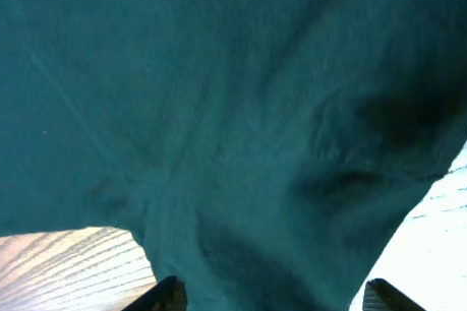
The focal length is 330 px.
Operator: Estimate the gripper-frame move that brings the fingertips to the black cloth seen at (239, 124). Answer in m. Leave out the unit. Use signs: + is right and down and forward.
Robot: (-0.017, -0.027, 0.084)
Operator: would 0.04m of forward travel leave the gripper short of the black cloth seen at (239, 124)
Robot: yes
